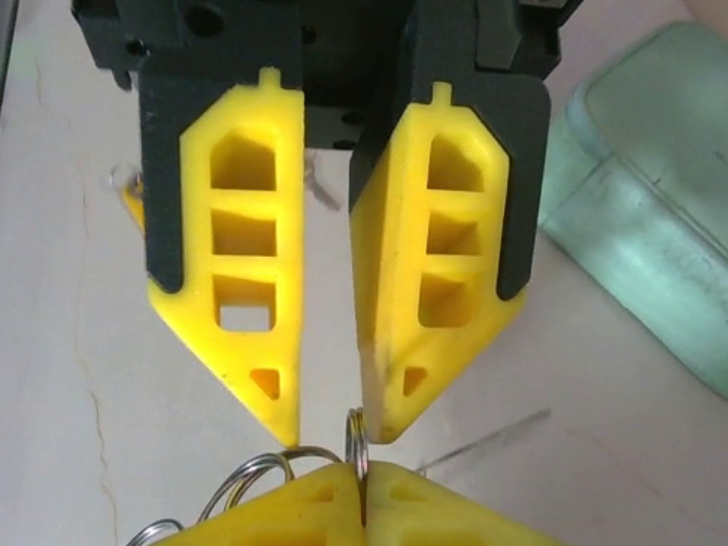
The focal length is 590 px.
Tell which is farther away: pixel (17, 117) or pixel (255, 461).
pixel (17, 117)
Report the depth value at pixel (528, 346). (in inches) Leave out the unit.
15.6
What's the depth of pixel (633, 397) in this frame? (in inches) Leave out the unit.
15.8
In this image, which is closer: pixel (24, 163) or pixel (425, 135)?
pixel (425, 135)
